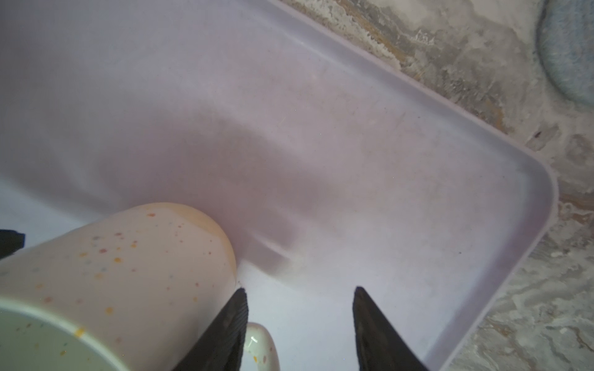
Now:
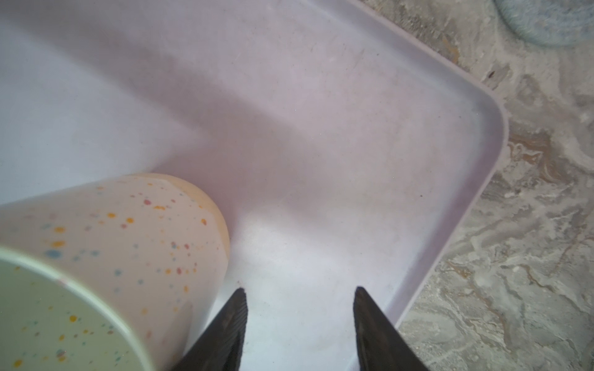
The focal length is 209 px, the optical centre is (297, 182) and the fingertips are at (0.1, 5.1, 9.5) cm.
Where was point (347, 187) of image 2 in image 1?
[381, 240]
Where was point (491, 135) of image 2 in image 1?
[537, 196]
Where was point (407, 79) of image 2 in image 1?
[448, 140]
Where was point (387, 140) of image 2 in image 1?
[426, 197]
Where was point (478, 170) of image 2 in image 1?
[523, 231]
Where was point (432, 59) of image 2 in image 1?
[474, 124]
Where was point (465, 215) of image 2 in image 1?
[509, 276]
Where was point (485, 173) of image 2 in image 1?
[532, 235]
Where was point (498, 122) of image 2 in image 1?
[547, 186]
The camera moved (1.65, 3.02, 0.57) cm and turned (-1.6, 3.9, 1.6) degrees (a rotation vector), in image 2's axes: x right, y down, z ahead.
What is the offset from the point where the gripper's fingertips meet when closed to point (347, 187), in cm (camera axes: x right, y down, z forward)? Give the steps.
In image 1: (381, 240)
Lens distortion: small
Corrected for the turn = (381, 240) rotated by (1.6, -3.9, -1.6) degrees = (366, 230)
Disparity in y = 230 - 187 = 43 px
Pixels from centre = 230 - 182 = 48 px
Depth = (focal length * move down - pixels from centre * move ahead) / disparity = (209 * 3.02 - 48 * 0.57) / 43 = (631.18 - 27.36) / 43 = 603.82 / 43 = 14.0 cm
Right of the camera = (x - centre x) * depth / focal length = (347 - 297) * 14.0 / 209 = 3.3 cm
Down from the camera = (y - centre y) * depth / focal length = (187 - 182) * 14.0 / 209 = 0.3 cm
From the fingertips = (right, down, depth) - fingertips = (3.3, 0.3, 14.0) - (0.1, 5.1, 9.5) = (3.2, -4.8, 4.5) cm
Would the fingertips close on that exact spot? no
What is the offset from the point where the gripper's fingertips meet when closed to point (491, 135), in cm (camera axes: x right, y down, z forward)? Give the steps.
In image 1: (537, 196)
Lens distortion: small
Corrected for the turn = (537, 196) rotated by (1.6, -3.9, -1.6) degrees = (506, 183)
Disparity in y = 183 - 135 = 48 px
Pixels from centre = 183 - 182 = 1 px
Depth = (focal length * move down - pixels from centre * move ahead) / disparity = (209 * 3.02 - 1 * 0.57) / 48 = (631.18 - 0.57) / 48 = 630.61 / 48 = 13.1 cm
Right of the camera: about 12.2 cm
Down from the camera: about -2.7 cm
From the fingertips = (right, down, depth) - fingertips = (12.2, -2.7, 13.1) - (0.1, 5.1, 9.5) = (12.1, -7.8, 3.6) cm
Would the fingertips close on that exact spot? no
